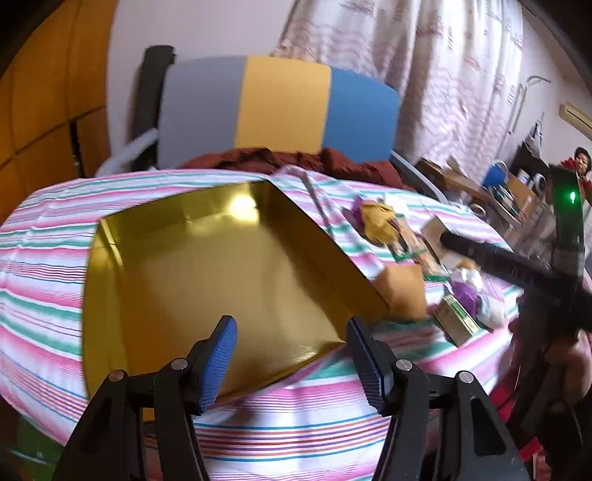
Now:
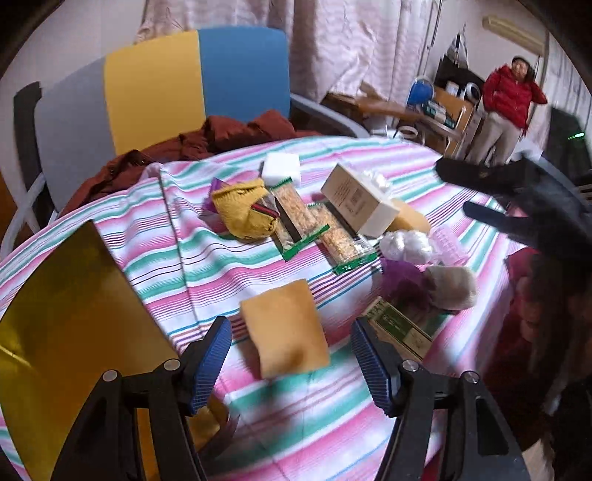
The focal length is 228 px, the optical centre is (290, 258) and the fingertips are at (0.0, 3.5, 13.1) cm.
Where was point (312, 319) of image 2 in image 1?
[421, 288]
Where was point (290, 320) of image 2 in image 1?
[410, 284]
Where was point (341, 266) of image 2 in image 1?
[427, 276]
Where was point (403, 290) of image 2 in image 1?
[463, 302]
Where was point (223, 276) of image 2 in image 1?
[362, 255]
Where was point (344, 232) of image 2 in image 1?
[432, 257]
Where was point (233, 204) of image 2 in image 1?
[376, 214]
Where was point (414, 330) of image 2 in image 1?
[470, 319]
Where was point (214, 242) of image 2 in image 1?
[357, 234]
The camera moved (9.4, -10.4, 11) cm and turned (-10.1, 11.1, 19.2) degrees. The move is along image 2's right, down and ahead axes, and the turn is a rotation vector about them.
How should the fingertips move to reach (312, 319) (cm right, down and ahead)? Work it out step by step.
In image 1: (421, 288)
Lens distortion: significant, but it mostly cancels in the depth
Without the rotation = (421, 288) rotated by (10.1, -11.1, -19.2) degrees = (365, 213)
Shift in y = 213 - 319 = -106 px
Pixels from centre = 213 - 258 = -45 px
Depth = (focal length × move down - pixels from centre × move ahead) / shift = (228 × (-10.4) - (-45) × 11) / (-106) = (-2371.2 - (-495)) / (-106) = -1876.2 / (-106) = 17.7 cm
Right of the camera ≈ 1.7 cm
Down from the camera ≈ 4.9 cm
From the fingertips = (right, down, depth) - fingertips = (1.7, 4.9, 17.7) - (0.0, 3.5, 13.1) = (1.7, 1.4, 4.6) cm
Would the fingertips close on that exact spot? no
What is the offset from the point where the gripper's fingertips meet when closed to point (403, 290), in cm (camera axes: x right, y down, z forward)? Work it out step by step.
In image 1: (463, 302)
Lens distortion: too large to triangulate
Depth ≈ 21.7 cm
Right of the camera ≈ 11.9 cm
Down from the camera ≈ 3.4 cm
From the fingertips = (right, down, depth) - fingertips = (11.9, 3.4, 21.7) - (0.0, 3.5, 13.1) = (11.9, -0.1, 8.6) cm
Would the fingertips close on that exact spot? no
